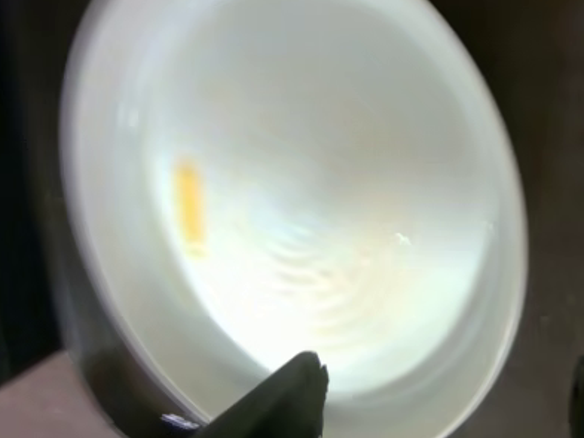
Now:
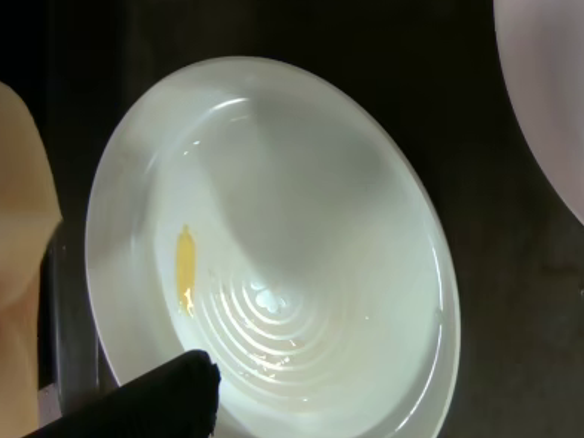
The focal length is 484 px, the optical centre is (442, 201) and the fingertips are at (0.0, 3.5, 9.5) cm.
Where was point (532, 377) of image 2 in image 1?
out of view
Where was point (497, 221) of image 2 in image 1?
[559, 94]
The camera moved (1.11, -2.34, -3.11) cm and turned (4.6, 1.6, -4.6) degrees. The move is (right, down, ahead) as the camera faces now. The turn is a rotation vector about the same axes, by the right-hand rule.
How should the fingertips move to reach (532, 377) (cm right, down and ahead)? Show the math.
In image 1: out of view, so can't triangulate
Depth ≈ 17.3 cm
Right of the camera = (x - centre x) × depth / focal length = (532 - 442) × 17.3 / 484 = 3.2 cm
Down from the camera = (y - centre y) × depth / focal length = (377 - 201) × 17.3 / 484 = 6.3 cm
Offset = (right, down, depth) - fingertips = (3.2, 6.3, 17.3) - (0.0, 3.5, 9.5) = (3.2, 2.8, 7.8) cm
Would closing now pinch that exact spot? no
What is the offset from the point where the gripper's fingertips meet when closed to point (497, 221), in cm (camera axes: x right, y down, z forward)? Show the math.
In image 1: (559, 94)
Lens distortion: small
With the camera's turn undone = (559, 94) rotated by (-4.6, -1.6, 4.6) degrees = (550, 144)
Parallax in y = 144 - 221 = -77 px
Pixels from centre = 144 - 201 = -57 px
Depth = (focal length × move down - pixels from centre × move ahead) / parallax = (484 × (-2.34) - (-57) × (-3.11)) / (-77) = (-1132.56 - 177.27) / (-77) = -1309.83 / (-77) = 17.0 cm
Right of the camera = (x - centre x) × depth / focal length = (497 - 442) × 17.0 / 484 = 1.9 cm
Down from the camera = (y - centre y) × depth / focal length = (221 - 201) × 17.0 / 484 = 0.7 cm
Offset = (right, down, depth) - fingertips = (1.9, 0.7, 17.0) - (0.0, 3.5, 9.5) = (1.9, -2.8, 7.5) cm
Would closing now pinch that exact spot? no
